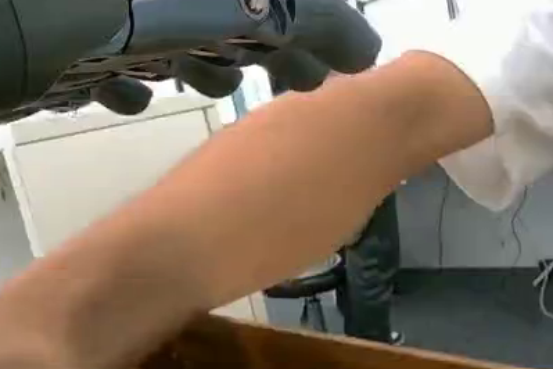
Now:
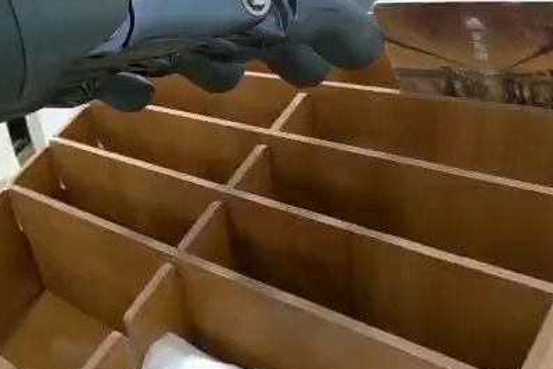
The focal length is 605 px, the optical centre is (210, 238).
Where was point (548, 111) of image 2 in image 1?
out of view
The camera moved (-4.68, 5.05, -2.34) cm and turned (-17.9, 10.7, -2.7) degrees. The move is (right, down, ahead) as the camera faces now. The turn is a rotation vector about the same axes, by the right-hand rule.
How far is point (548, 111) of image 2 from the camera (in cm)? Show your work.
In image 1: out of view, so can't triangulate
Depth ≈ 15.3 cm
